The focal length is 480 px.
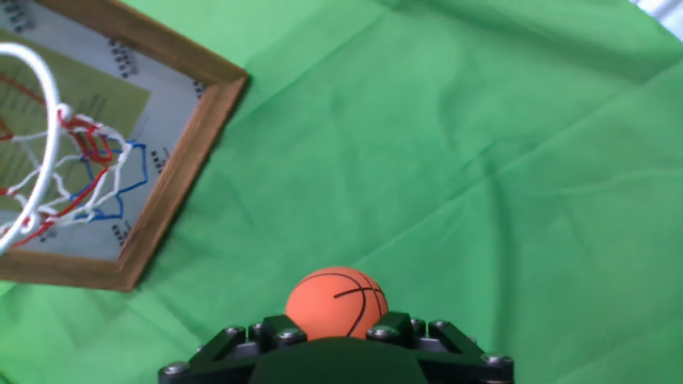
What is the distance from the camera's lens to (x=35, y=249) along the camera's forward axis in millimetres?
430

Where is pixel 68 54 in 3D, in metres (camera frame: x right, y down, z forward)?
(-0.215, -0.103, 0.377)

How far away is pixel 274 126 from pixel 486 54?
8.24 inches

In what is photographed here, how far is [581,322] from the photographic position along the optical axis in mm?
417

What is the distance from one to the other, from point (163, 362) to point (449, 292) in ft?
1.00

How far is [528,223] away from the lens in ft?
1.40

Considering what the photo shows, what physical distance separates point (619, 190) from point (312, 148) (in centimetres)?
27.4

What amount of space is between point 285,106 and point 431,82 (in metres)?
0.14

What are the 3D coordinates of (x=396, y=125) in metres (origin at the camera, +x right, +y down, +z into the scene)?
(0.048, -0.059, 0.452)

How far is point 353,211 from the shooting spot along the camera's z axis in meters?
0.46

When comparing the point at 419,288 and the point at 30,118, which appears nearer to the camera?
the point at 30,118

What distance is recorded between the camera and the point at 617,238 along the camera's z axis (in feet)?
1.35

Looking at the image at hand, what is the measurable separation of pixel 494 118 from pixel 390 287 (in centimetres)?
18.2

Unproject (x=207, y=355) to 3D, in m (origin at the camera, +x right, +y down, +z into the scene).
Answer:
(-0.038, 0.046, 0.133)

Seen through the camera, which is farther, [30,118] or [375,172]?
[375,172]

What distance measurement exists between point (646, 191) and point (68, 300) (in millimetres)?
580

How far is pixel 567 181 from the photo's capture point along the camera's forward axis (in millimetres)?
420

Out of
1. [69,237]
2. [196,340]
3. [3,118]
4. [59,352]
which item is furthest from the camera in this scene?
[59,352]

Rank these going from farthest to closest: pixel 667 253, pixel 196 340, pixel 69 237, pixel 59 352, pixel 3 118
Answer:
pixel 59 352, pixel 196 340, pixel 69 237, pixel 667 253, pixel 3 118

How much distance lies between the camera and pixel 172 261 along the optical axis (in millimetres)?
503

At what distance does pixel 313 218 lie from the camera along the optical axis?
471 millimetres

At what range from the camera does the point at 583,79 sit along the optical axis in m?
0.42

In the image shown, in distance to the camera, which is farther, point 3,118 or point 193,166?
point 193,166
